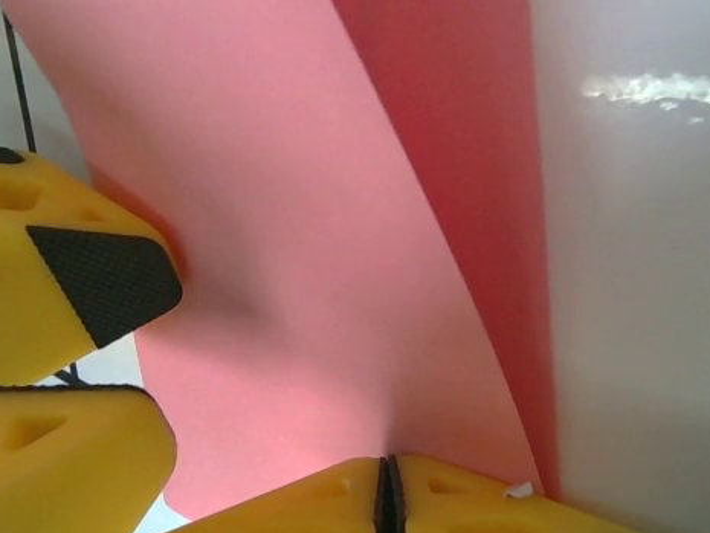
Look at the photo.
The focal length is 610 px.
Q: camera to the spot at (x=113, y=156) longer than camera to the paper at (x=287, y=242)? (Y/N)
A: Y
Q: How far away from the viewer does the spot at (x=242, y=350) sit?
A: Depth: 10.8 cm.
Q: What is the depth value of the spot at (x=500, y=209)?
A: 7.0 cm or so.
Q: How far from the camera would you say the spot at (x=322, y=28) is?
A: Its depth is about 7.7 cm.
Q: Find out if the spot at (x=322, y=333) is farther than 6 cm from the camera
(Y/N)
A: Y
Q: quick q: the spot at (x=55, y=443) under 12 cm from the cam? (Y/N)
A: Y
